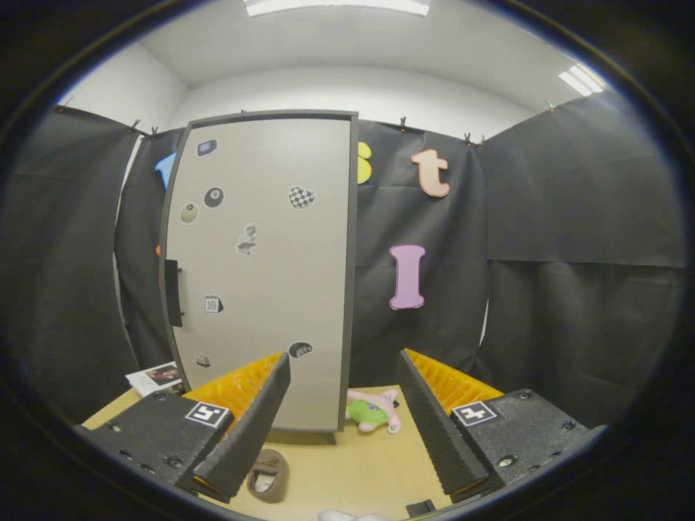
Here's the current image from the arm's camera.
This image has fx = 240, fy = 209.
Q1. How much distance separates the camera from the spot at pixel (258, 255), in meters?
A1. Approx. 0.406 m

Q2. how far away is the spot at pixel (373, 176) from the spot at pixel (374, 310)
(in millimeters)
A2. Approx. 680 mm

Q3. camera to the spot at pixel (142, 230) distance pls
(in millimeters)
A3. Approx. 983 mm

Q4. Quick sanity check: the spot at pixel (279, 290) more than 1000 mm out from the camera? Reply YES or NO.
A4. NO

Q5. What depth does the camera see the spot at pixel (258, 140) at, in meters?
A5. Approx. 0.401 m

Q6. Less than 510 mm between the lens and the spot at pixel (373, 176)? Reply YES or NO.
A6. NO

